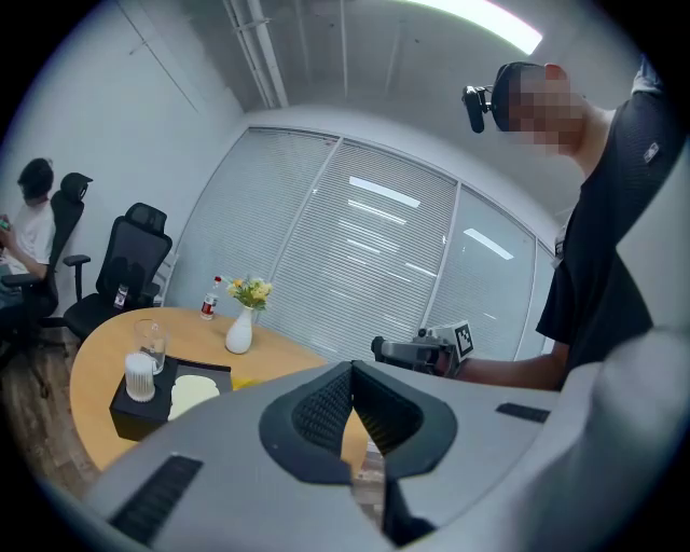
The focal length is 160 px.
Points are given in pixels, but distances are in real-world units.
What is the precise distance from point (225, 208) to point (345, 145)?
118.1 centimetres

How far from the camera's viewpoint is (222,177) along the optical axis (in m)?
1.188

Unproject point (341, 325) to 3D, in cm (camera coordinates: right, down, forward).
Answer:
(-3.8, 31.7, 104.7)

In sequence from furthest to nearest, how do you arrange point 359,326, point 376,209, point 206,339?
point 376,209, point 359,326, point 206,339

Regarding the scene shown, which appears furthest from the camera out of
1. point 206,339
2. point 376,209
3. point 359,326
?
point 376,209

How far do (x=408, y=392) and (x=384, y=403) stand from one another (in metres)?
0.018

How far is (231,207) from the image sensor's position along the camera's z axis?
1.150 metres

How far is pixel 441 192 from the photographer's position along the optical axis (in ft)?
3.762

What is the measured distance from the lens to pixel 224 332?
2.158ft

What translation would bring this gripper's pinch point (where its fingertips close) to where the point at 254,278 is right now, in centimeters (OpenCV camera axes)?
(-38.2, -4.7, 50.0)

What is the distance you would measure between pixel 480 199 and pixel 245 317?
191.0 centimetres

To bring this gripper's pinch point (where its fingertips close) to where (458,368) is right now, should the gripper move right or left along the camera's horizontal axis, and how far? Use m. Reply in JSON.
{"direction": "right", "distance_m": 0.184}

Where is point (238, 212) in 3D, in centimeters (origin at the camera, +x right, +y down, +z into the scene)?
(-88.7, -52.8, 114.2)

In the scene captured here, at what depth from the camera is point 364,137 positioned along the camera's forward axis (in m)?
1.198

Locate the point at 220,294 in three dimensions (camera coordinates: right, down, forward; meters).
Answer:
(-0.968, 0.136, 1.060)

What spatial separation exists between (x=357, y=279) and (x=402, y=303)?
1.139ft

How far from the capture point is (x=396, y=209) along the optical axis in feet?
3.708

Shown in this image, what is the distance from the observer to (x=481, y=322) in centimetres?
103.7

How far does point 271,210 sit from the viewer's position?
1.136 m

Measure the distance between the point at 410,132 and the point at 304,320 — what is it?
1931mm

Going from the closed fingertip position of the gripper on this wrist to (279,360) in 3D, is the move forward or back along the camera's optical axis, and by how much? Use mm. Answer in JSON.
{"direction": "forward", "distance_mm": 556}

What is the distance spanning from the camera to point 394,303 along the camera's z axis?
1060 mm

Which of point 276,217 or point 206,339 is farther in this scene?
point 276,217

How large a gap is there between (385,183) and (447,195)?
541 millimetres

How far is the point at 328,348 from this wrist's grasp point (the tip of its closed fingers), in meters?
1.021

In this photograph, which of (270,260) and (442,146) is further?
(442,146)

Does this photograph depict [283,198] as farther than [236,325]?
Yes
